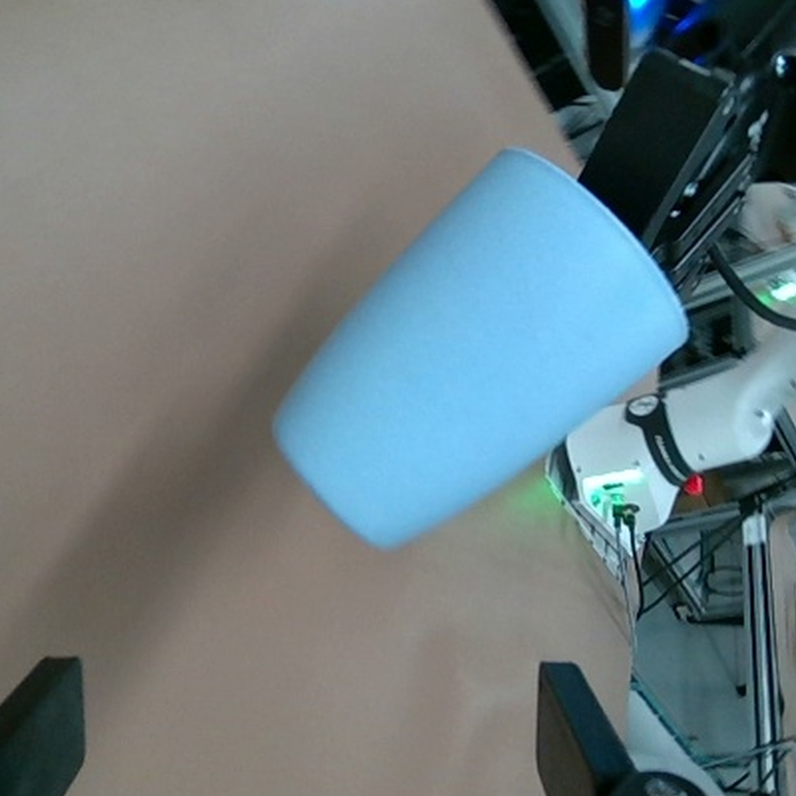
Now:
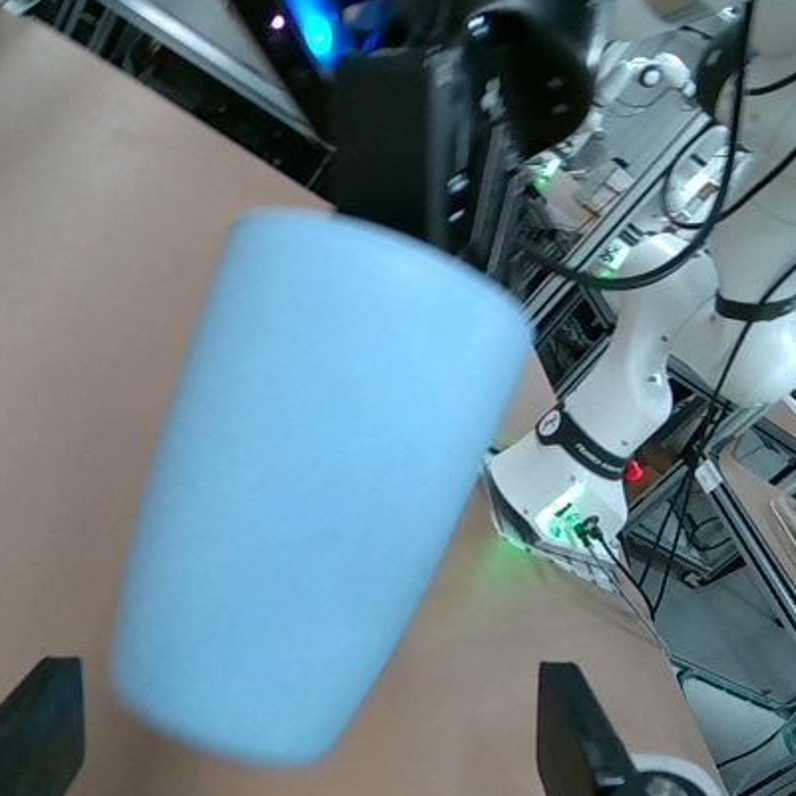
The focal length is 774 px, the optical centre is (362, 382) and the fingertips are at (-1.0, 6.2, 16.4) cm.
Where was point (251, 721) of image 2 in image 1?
[356, 502]
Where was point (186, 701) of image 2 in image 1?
[322, 466]
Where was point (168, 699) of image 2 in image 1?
[311, 458]
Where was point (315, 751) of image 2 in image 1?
[387, 542]
